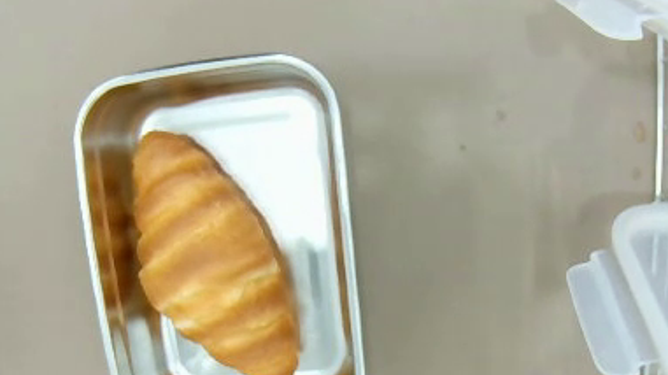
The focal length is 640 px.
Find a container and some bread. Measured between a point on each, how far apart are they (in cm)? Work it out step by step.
Container: pixel (262, 113), depth ≈ 32.0 cm
Bread: pixel (214, 274), depth ≈ 29.6 cm
Difference across the image ≈ 8.5 cm
Depth difference = 32.0 - 29.6 = 2.4 cm
Distance = √(difference across the image² + depth difference²) = √(8.5² + 2.4²) = 8.8 cm
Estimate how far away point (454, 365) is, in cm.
35.3
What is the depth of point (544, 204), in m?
0.334
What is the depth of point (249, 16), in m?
0.312
